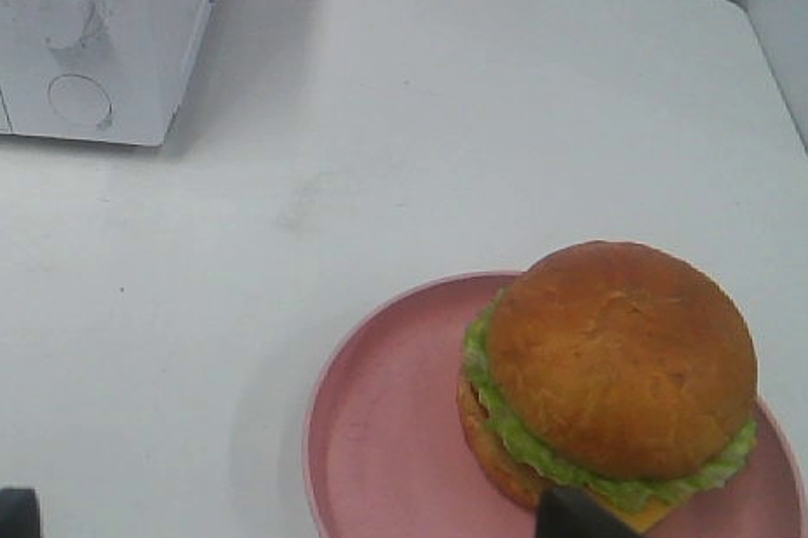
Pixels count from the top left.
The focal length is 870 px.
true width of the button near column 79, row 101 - 3.5 cm.
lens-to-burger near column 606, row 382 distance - 30.3 cm.
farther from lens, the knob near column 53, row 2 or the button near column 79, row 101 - The button.
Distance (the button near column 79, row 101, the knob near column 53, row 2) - 7.3 cm.
